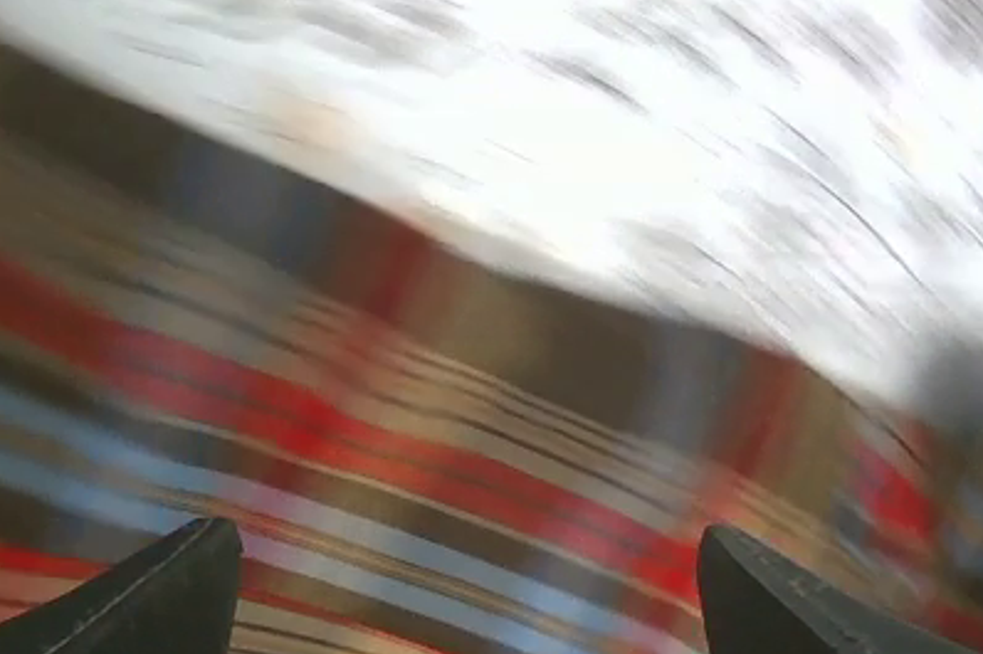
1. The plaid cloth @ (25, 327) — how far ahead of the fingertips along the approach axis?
around 6.3cm
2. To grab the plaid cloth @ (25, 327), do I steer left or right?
left
